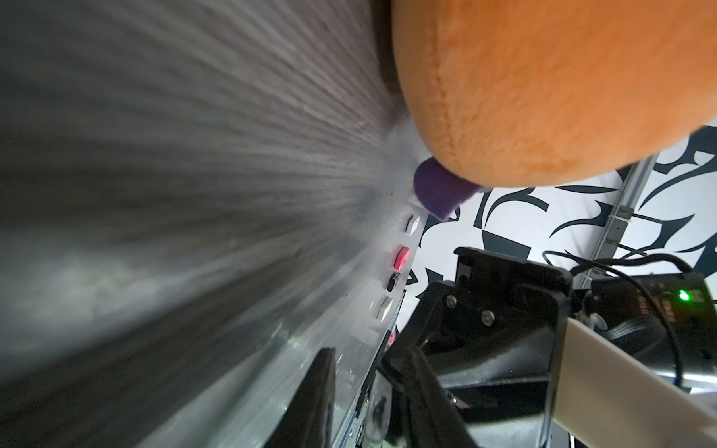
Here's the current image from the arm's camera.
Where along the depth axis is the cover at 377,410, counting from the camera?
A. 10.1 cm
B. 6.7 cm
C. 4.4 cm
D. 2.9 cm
A.
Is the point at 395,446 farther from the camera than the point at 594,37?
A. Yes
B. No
A.
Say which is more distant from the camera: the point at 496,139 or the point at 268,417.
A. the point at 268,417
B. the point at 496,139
A.
